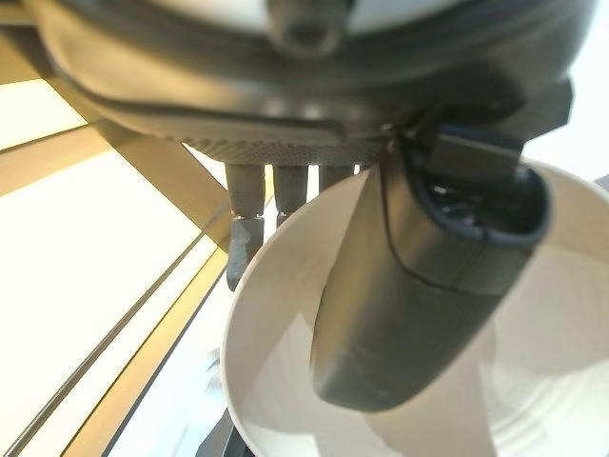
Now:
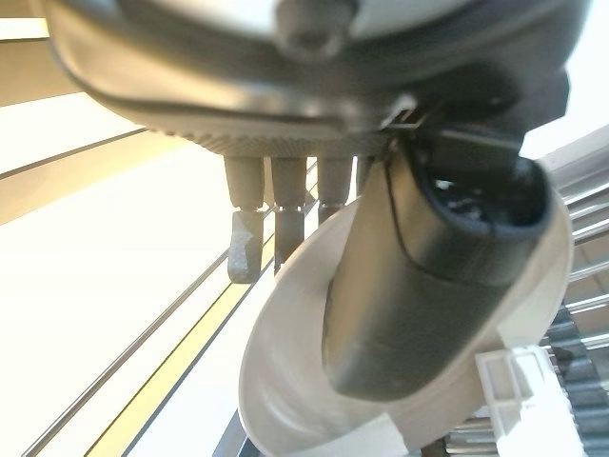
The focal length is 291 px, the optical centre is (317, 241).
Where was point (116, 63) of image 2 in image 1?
on the gripper
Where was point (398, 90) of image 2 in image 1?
on the gripper
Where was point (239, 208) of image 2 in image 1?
moved
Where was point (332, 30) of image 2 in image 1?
on the gripper
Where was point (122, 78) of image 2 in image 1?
on the gripper
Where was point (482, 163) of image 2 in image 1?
on the gripper
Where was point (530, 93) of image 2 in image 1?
on the gripper
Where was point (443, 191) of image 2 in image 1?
on the gripper
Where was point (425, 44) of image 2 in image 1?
on the gripper
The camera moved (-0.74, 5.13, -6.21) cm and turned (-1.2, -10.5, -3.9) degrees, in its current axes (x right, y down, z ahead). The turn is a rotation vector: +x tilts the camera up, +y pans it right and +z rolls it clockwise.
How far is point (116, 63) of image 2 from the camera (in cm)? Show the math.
Match in image 1: it moves with the camera, so can't triangulate
Depth by eye ~ 5.0 cm
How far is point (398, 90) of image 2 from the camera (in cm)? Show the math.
Match in image 1: it moves with the camera, so can't triangulate
Depth by eye ~ 5.0 cm
